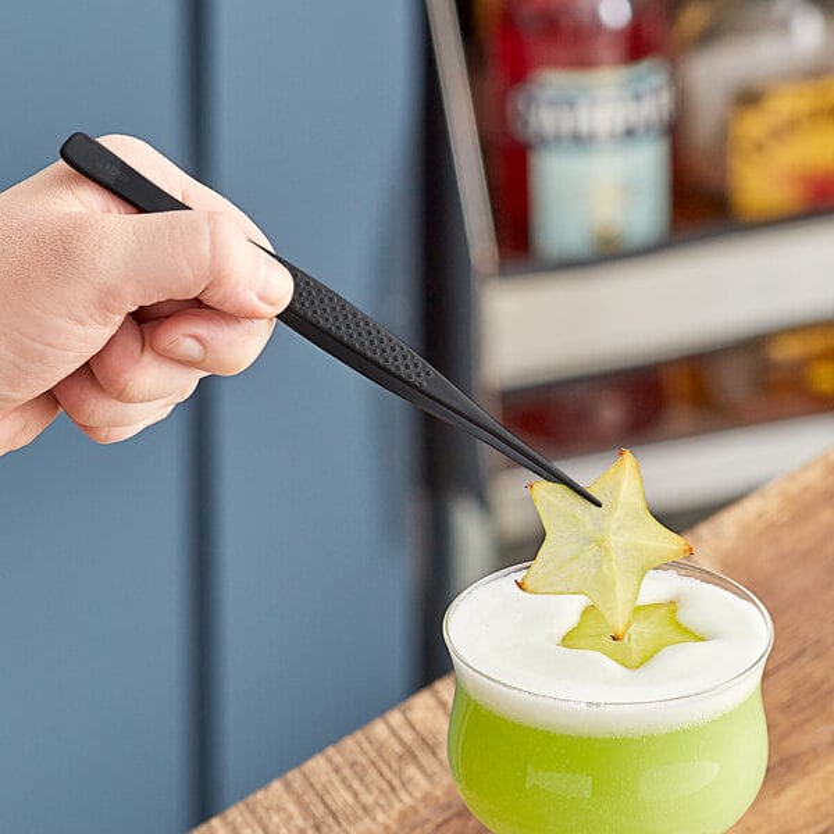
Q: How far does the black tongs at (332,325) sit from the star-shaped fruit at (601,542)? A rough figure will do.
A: Approx. 0.09 metres.
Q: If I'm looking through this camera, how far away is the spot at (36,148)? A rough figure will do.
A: Approx. 1.01 metres.
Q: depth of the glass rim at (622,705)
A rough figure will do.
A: Approx. 0.65 metres.
